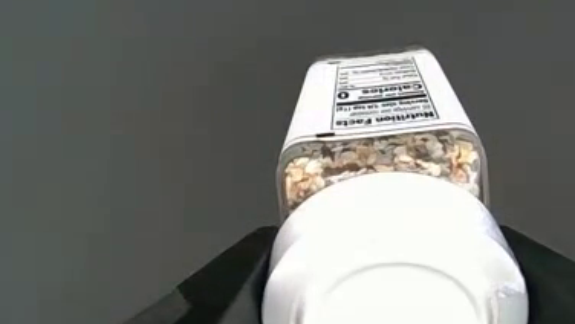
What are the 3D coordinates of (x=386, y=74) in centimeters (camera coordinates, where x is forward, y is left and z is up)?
(13.3, -2.7, 2.4)

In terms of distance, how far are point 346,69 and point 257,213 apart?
0.141 meters

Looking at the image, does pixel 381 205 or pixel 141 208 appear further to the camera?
pixel 141 208

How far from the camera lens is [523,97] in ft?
0.921

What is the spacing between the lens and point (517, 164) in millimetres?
287

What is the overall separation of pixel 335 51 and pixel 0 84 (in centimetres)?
15.9

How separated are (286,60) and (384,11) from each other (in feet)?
0.193

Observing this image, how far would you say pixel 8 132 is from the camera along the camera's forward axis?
24.4 cm

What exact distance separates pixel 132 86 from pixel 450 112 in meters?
0.185

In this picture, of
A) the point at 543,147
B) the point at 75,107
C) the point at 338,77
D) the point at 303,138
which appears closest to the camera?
the point at 303,138

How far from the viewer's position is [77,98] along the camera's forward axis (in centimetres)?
24.6

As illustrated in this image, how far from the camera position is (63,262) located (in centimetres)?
25.7

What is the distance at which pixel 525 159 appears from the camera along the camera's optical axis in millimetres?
288

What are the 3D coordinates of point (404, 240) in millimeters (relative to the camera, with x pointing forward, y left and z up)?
(74, -18, -12)

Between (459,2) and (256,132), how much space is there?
0.132 metres

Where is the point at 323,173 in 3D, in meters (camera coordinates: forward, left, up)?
(0.095, -0.007, -0.002)

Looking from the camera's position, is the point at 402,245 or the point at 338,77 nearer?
the point at 402,245

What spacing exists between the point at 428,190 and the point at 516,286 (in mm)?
21

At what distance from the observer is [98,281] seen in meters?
0.261

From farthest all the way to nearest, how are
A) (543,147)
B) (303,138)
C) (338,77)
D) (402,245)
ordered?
1. (543,147)
2. (338,77)
3. (303,138)
4. (402,245)

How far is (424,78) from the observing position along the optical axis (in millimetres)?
125

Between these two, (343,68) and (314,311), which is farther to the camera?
(343,68)

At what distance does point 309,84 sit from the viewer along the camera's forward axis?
135 mm
